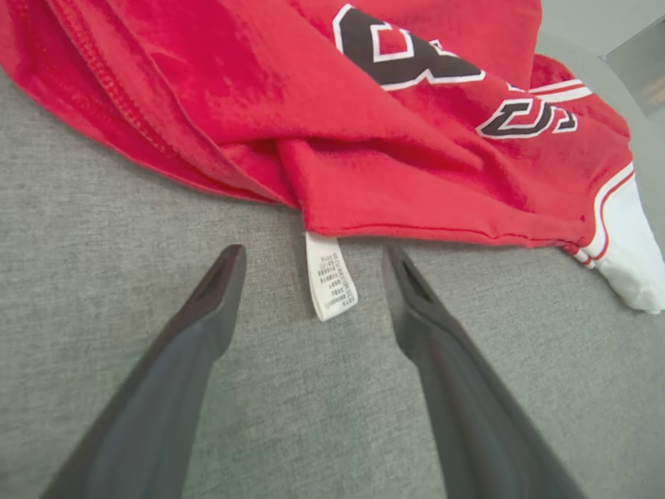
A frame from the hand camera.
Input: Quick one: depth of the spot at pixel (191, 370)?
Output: 6.9 cm.
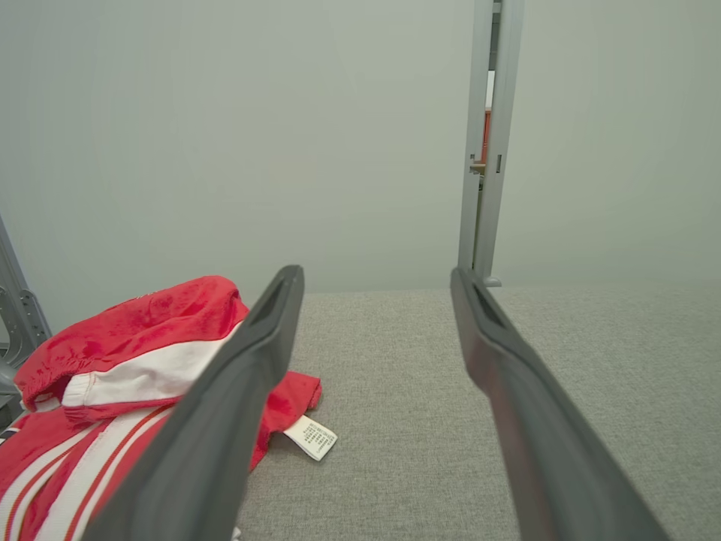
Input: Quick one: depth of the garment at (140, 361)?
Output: 23.4 cm.
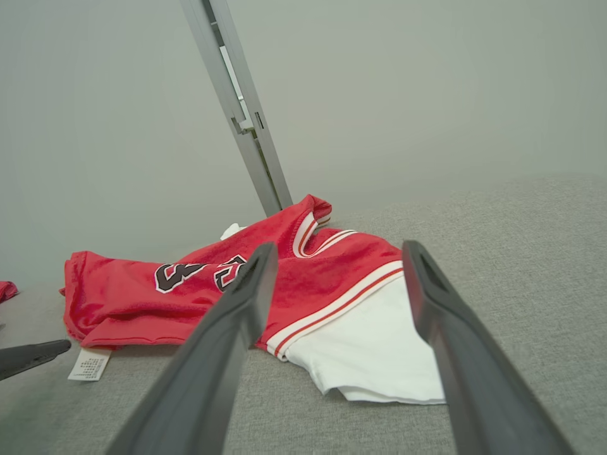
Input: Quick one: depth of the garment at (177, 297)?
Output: 33.5 cm.
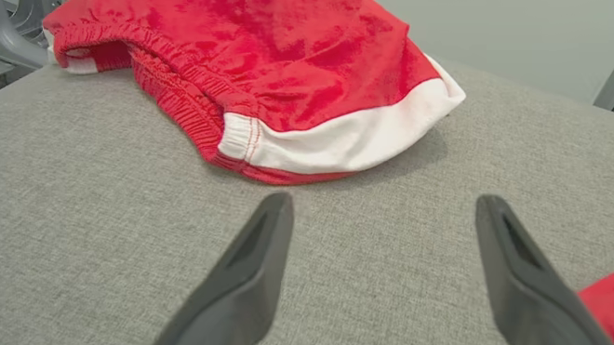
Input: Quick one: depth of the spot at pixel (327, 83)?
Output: 25.8 cm.
